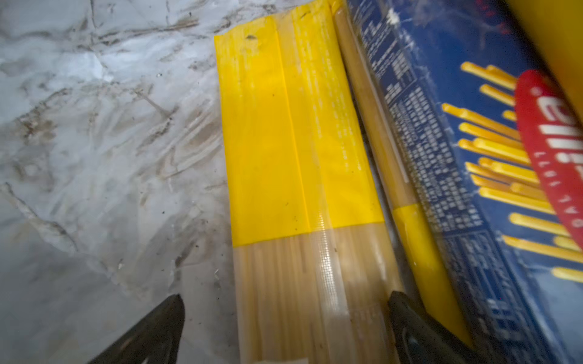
What's the distance between the gripper's fingertips and the yellow pack at (284,142)? [centimetres] No need to be exact. -> Roughly 8 centimetres.
I'm aiming for the blue Barilla pack at (441,157): left or right from here? -> Right.
Estimate depth: the blue Barilla pack at (441,157). [centimetres] No need to be exact. -> Roughly 8 centimetres.
